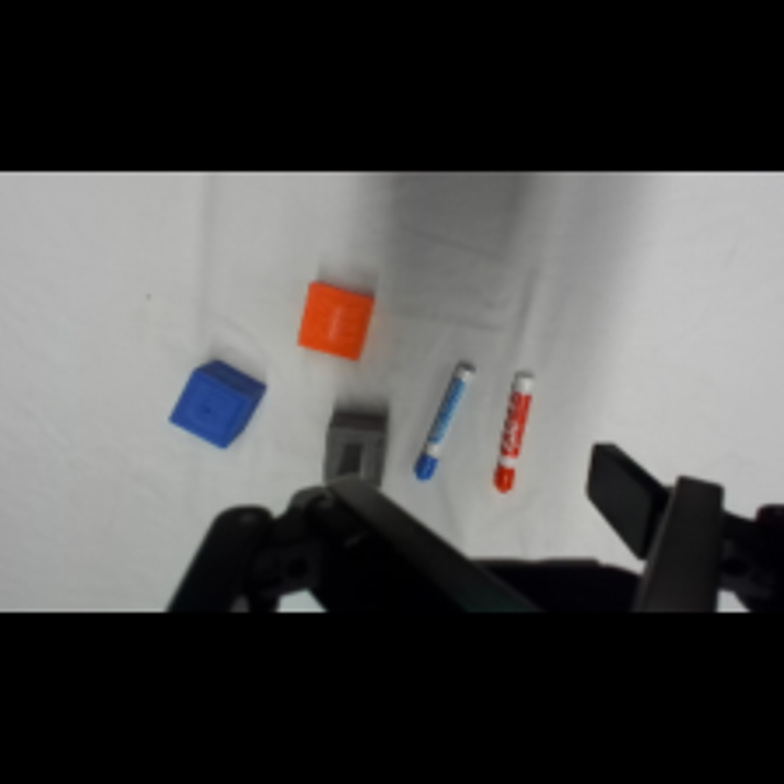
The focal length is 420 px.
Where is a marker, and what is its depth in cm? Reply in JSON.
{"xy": [425, 467], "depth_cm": 43.3}
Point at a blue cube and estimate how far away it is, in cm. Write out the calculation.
Position in the image: (218, 400)
Opposite edges: (186, 388), (249, 419)
Size in the image = √((249 − 186)² + (419 − 388)²) = 70 px
Actual size ≈ 5.9 cm
Depth = focal length × actual size / size in the image = 420 × 5.9 / 70 = 35.4 cm
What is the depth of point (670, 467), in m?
0.455
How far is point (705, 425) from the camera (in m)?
0.446
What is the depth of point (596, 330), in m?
0.419
